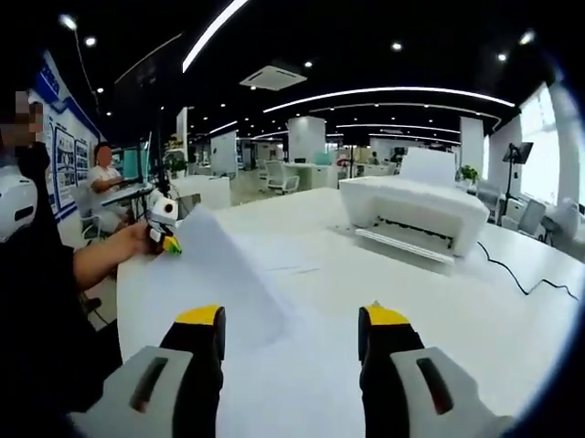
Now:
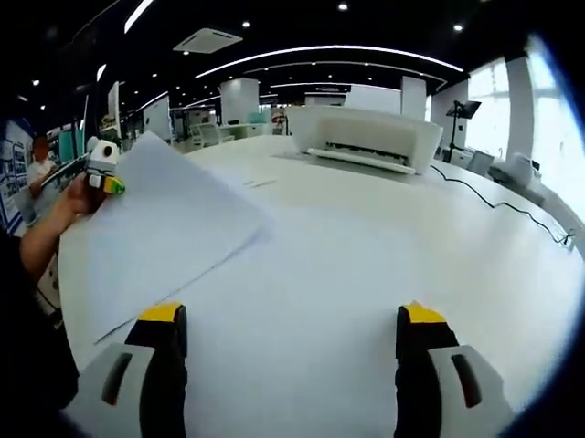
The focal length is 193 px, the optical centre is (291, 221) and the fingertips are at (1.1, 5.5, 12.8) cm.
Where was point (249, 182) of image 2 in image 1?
[292, 267]
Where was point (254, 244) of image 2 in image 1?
[279, 341]
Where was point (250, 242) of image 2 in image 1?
[279, 340]
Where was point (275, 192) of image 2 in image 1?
[313, 283]
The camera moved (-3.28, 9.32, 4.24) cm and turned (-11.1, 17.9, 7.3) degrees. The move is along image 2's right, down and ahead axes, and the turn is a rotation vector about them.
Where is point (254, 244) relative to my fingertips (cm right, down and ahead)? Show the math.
Same point in image 1: (279, 341)
Lens distortion: too large to triangulate
Depth by eye ~ 18.1 cm
Right of the camera = (x - centre x) * depth / focal length = (254 - 291) * 18.1 / 193 = -3.5 cm
Down from the camera = (y - centre y) * depth / focal length = (244 - 221) * 18.1 / 193 = 2.2 cm
Offset = (right, down, depth) - fingertips = (-3.5, 2.2, 18.1) - (1.1, 5.5, 12.8) = (-4.6, -3.3, 5.3) cm
Between the fingers? no
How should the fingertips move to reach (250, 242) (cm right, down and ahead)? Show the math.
Same point in image 1: (279, 340)
Lens distortion: too large to triangulate
Depth by eye ~ 18.4 cm
Right of the camera = (x - centre x) * depth / focal length = (250 - 291) * 18.4 / 193 = -3.9 cm
Down from the camera = (y - centre y) * depth / focal length = (242 - 221) * 18.4 / 193 = 2.0 cm
Offset = (right, down, depth) - fingertips = (-3.9, 2.0, 18.4) - (1.1, 5.5, 12.8) = (-5.0, -3.5, 5.6) cm
Between the fingers? no
